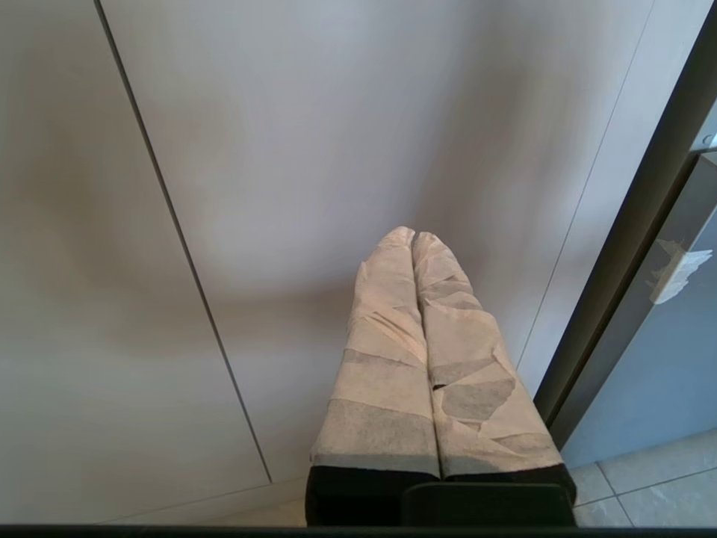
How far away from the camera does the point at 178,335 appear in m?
0.580

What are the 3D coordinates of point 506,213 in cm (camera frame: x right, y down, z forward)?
(17.0, -6.5, 56.9)

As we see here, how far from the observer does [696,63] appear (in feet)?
1.652

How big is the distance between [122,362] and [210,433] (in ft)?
0.719

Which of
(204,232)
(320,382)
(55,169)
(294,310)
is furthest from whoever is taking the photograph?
(320,382)

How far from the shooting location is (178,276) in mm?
519

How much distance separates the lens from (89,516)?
0.825 metres

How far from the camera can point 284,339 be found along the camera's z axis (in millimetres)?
635

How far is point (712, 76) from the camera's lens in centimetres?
49.6

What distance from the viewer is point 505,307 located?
0.698 meters

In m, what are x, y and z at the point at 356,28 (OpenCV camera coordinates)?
(-0.002, -0.188, 0.386)

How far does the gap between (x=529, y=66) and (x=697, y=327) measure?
0.506 m

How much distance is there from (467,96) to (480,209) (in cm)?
14.2

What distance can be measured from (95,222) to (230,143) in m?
0.147

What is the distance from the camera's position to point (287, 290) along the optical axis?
0.573 metres

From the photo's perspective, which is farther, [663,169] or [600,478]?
[600,478]

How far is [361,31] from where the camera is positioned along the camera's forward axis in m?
0.388

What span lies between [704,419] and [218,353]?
101.7 centimetres

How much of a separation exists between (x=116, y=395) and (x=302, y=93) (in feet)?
1.507

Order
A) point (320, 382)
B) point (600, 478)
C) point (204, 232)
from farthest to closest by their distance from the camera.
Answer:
1. point (600, 478)
2. point (320, 382)
3. point (204, 232)

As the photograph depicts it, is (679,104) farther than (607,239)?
No

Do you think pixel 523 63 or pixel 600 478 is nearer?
pixel 523 63

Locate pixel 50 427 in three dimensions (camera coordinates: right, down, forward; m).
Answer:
(-0.401, 0.205, 0.639)
